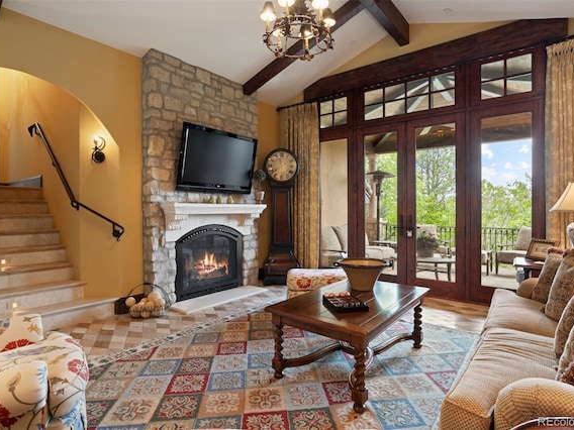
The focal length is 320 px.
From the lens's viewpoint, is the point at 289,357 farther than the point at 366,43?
No

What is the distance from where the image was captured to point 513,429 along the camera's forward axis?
921 mm

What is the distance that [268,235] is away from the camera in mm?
5475

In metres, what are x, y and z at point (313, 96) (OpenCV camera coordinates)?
(0.44, -1.94, 5.28)

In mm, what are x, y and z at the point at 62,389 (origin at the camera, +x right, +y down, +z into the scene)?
(-803, 622, 1132)

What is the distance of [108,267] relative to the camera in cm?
355

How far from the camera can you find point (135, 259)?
3.68 metres

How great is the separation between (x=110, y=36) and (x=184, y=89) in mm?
907

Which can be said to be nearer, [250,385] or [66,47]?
[250,385]

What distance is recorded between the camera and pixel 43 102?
4022 millimetres

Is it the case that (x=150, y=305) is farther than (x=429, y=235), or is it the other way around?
(x=429, y=235)

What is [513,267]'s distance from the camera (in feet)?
12.7

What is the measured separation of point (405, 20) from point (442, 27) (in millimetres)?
462

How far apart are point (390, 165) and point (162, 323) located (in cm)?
359

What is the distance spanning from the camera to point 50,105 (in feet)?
12.9

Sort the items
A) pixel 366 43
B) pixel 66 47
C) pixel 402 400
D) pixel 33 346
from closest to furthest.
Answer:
pixel 33 346 → pixel 402 400 → pixel 66 47 → pixel 366 43

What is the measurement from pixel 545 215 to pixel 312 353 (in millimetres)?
3042

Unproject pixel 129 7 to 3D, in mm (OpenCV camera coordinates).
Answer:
(-1524, -2012, 3088)

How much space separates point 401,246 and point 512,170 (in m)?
1.59

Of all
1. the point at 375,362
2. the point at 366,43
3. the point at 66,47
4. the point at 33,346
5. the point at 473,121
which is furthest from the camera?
the point at 366,43

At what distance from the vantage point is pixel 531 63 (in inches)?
144

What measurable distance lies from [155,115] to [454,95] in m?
3.68

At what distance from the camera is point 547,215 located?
11.6ft
